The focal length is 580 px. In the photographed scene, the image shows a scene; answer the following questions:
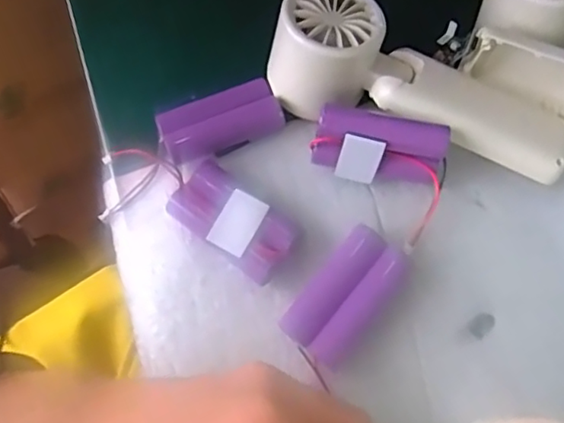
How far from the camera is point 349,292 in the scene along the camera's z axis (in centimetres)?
28.8

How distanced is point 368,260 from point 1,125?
0.449 m

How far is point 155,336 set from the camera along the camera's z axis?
29.6 cm

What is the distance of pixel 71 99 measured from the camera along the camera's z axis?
0.600 meters

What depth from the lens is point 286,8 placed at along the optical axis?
0.297 metres

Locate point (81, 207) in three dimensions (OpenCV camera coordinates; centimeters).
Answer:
(-26.6, -0.6, 77.5)

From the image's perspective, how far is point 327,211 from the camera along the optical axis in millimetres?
313

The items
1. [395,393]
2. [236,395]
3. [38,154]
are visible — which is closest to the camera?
[236,395]

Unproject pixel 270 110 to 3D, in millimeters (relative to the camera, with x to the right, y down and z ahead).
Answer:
(-6, -56, 323)

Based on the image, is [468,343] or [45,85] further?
[45,85]

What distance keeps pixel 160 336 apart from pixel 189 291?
2.7cm

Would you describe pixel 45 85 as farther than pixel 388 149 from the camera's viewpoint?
Yes

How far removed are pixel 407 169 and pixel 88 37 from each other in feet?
0.902

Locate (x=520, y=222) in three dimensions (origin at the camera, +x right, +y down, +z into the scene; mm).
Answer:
(126, 6, 310)

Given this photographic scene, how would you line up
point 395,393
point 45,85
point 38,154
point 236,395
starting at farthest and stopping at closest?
1. point 38,154
2. point 45,85
3. point 395,393
4. point 236,395

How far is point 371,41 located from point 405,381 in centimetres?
17.0

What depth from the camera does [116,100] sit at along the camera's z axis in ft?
1.613

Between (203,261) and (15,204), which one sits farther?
(15,204)

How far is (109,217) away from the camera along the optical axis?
1.056 ft

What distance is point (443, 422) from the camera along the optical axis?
280 millimetres

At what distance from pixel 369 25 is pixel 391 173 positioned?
7.7cm

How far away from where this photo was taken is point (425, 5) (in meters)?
0.375

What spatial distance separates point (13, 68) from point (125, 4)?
158 mm
